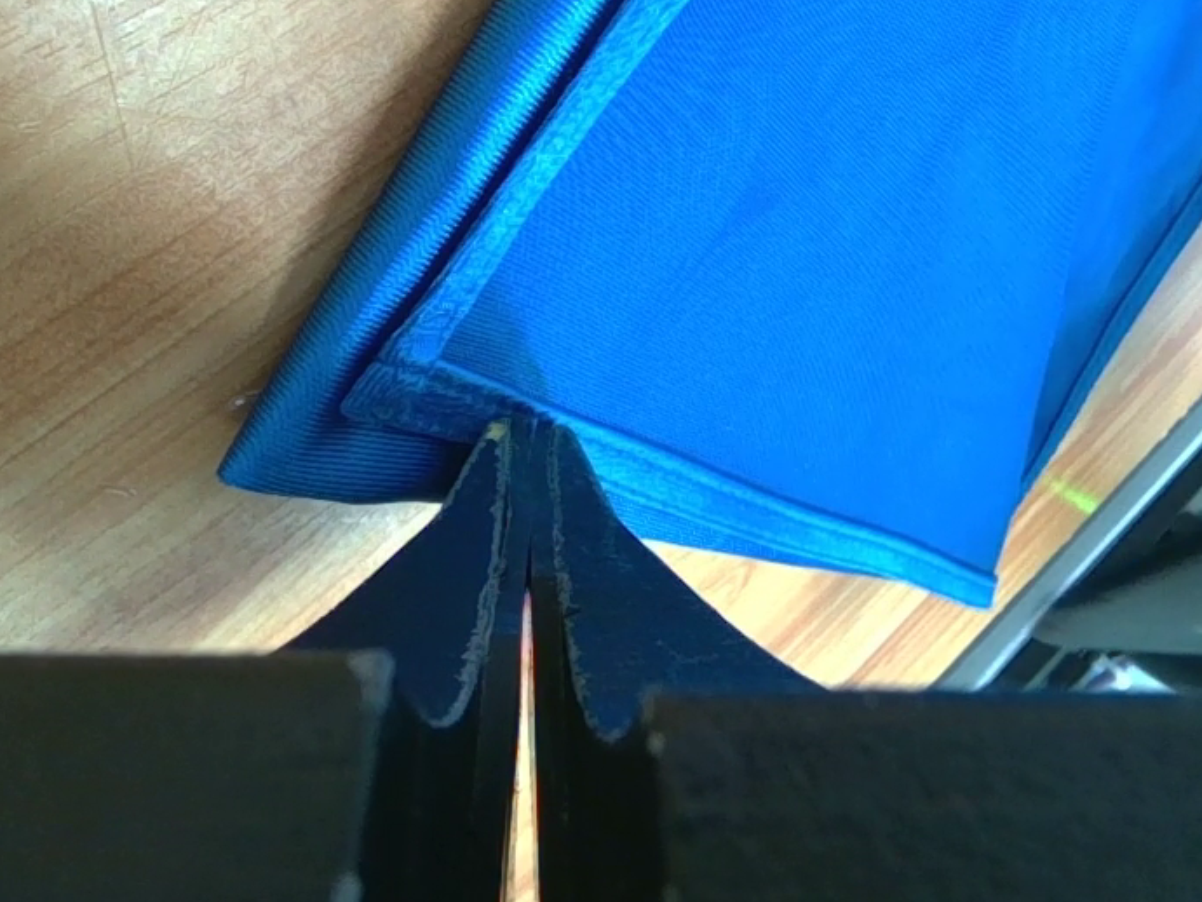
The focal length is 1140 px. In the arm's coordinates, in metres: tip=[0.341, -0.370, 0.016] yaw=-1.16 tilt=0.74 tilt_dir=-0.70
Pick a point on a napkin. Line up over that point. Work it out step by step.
Napkin: pixel (898, 84)
Going straight down, the gripper lands at: (502, 427)
Gap right in the picture: about 0.074 m
Gap up in the picture: about 0.032 m
Picture right, in the arm's axes = (cos(yaw), sin(yaw)) = (cos(-1.16), sin(-1.16)) = (0.399, -0.917)
Picture up, in the arm's axes = (-sin(yaw), cos(yaw)) = (0.917, 0.399)
Move = gap right * picture right + gap up * picture up = 0.074 * (0.399, -0.917) + 0.032 * (0.917, 0.399) = (0.059, -0.055) m
Target = tip + move = (0.341, -0.370) + (0.059, -0.055) = (0.400, -0.425) m
Length of the move = sqrt(0.059^2 + (-0.055)^2) = 0.081 m
Lined up before the move (within 0.02 m)? 0.081 >= 0.02, so no
